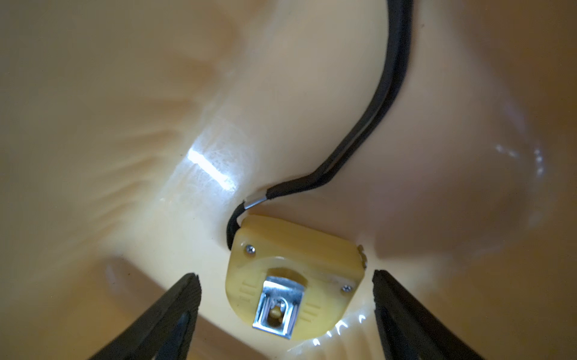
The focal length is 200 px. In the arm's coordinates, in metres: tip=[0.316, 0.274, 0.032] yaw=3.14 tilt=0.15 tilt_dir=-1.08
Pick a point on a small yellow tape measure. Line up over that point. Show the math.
Small yellow tape measure: pixel (297, 250)
Spot straight below the gripper: (285, 289)
Gap right in the picture ~ 0.005 m
Gap up in the picture ~ 0.021 m
Picture right, in the arm's axes = (cos(yaw), sin(yaw)) = (cos(3.14), sin(3.14)) = (-1.000, 0.002)
Picture up, in the arm's axes = (-sin(yaw), cos(yaw)) = (-0.002, -1.000)
Move = gap right * picture right + gap up * picture up = 0.005 * (-1.000, 0.002) + 0.021 * (-0.002, -1.000) = (-0.005, -0.021) m
New position = tip + move = (0.316, 0.274) + (-0.005, -0.021) = (0.311, 0.253) m
Distance to move = sqrt((-0.005)**2 + (-0.021)**2) = 0.022 m
Lined up already (within 0.02 m)? 0.022 >= 0.02, so no
